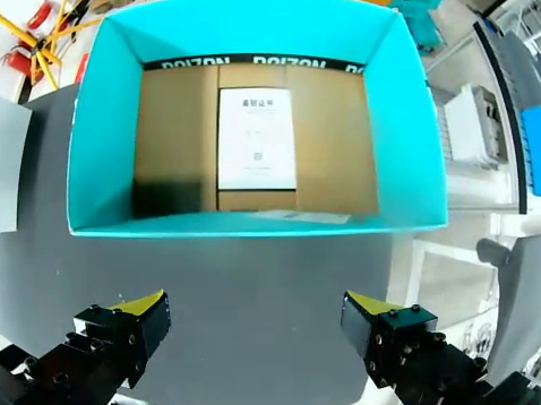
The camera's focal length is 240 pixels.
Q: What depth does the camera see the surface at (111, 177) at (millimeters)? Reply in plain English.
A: From the viewpoint of this photo, the surface at (111, 177) is 270mm away.
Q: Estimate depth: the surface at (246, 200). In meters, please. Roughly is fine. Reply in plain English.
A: Relative to the camera, the surface at (246, 200) sits at a depth of 0.35m.
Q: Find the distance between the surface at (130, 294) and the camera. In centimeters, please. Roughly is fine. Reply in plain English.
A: The depth of the surface at (130, 294) is 33cm.
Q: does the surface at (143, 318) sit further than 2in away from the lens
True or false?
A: true
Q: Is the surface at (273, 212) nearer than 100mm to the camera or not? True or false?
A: false
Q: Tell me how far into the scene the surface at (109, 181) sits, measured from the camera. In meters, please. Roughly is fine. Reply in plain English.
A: Relative to the camera, the surface at (109, 181) sits at a depth of 0.26m.
